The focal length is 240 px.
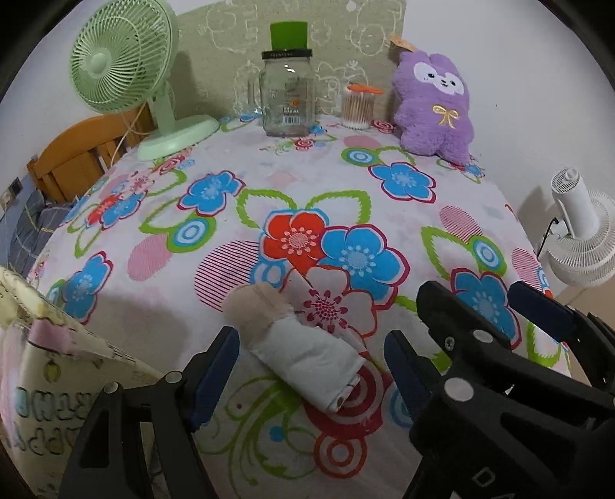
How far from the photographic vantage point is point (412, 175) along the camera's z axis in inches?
10.09

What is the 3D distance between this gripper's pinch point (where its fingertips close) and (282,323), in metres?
0.016

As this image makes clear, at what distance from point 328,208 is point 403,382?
0.165 metres

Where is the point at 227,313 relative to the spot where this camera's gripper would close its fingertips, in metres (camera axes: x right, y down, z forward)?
(-0.053, -0.006, 0.014)

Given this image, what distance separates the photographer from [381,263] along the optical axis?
17.4 cm

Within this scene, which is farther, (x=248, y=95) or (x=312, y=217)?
(x=248, y=95)

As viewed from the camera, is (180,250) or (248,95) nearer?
(180,250)

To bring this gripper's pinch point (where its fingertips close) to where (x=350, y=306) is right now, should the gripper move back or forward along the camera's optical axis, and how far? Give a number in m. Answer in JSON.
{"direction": "forward", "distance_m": 0.022}

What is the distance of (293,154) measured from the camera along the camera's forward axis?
0.280 meters

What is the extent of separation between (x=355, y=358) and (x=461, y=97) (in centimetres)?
39.8

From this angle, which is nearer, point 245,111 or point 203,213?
point 203,213

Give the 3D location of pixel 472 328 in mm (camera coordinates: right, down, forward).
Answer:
(57, 21, 66)

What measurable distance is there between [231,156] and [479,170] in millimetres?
390

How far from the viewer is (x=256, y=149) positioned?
29.2 cm

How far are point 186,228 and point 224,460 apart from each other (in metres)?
0.191

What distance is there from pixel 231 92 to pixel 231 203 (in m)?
0.347

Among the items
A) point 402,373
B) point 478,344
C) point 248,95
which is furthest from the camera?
point 248,95

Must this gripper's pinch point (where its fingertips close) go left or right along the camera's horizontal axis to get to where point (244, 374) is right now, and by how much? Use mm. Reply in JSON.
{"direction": "left", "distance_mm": 38}

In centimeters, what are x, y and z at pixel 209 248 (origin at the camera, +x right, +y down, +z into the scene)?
(-8.3, -1.6, 18.2)

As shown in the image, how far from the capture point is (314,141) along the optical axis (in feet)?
1.007

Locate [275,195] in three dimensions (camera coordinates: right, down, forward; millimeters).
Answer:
(-34, -71, 223)

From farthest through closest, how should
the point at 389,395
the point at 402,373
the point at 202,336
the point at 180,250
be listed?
1. the point at 180,250
2. the point at 202,336
3. the point at 389,395
4. the point at 402,373

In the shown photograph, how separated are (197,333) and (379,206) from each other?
7.46 inches

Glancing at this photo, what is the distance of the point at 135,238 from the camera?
19.3cm

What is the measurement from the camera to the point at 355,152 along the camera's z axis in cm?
28.6

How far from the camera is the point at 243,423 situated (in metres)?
0.107

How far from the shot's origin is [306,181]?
0.240 meters
